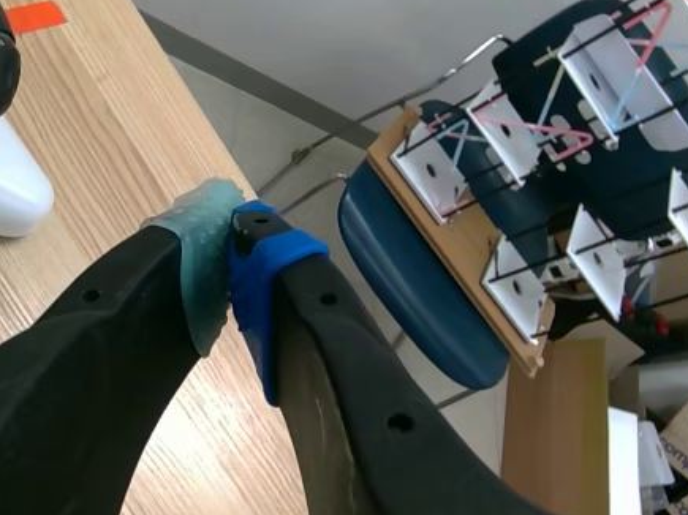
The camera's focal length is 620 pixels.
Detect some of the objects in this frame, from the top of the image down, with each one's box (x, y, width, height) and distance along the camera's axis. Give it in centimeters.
1. orange tape: [5, 0, 61, 35], 43.6 cm
2. wooden board: [367, 107, 179, 269], 112.4 cm
3. blue chair: [283, 163, 226, 245], 102.6 cm

